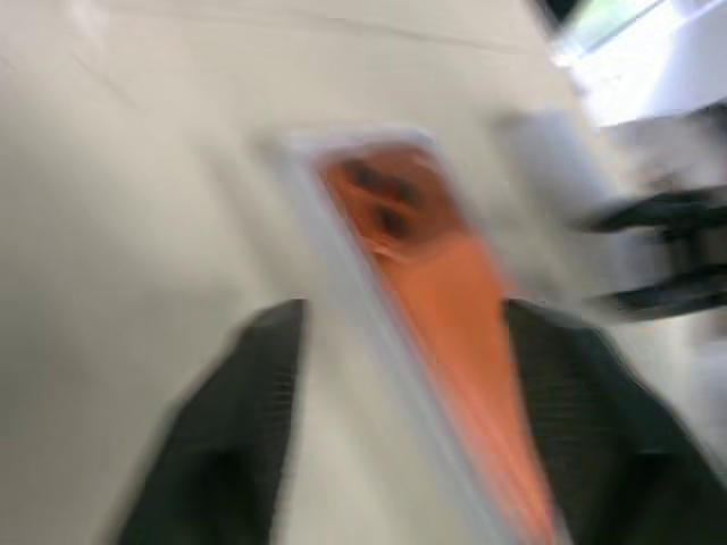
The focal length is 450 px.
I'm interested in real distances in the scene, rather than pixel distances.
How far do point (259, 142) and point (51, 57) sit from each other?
2.71 inches

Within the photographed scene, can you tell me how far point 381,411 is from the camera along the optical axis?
15.9 cm

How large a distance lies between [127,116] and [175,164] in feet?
0.065

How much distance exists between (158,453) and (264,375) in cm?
1.9

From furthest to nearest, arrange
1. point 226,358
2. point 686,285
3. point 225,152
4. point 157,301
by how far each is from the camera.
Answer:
point 686,285 > point 225,152 > point 157,301 > point 226,358

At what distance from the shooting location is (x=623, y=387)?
0.215 feet

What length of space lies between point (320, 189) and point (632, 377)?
142 millimetres

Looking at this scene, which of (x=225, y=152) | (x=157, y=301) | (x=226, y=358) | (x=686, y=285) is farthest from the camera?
(x=686, y=285)

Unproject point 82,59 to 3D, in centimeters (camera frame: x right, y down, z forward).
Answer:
(-8.8, -6.7, 13.7)

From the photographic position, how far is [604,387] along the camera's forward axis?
65 millimetres

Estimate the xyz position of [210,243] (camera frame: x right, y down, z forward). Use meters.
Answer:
(-0.049, -0.010, 0.141)

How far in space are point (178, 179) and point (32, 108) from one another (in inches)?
1.62

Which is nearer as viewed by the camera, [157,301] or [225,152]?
[157,301]

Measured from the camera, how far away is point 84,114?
0.427ft

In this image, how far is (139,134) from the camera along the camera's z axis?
0.140 meters

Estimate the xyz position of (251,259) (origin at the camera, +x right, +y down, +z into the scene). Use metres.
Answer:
(-0.038, -0.005, 0.149)

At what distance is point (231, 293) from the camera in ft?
0.453

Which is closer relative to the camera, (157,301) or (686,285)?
(157,301)

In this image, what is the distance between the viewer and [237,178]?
0.160 meters

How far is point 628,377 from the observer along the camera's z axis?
6.7 cm

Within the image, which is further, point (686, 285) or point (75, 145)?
point (686, 285)

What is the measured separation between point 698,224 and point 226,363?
0.871ft

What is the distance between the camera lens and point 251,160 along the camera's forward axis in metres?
0.167
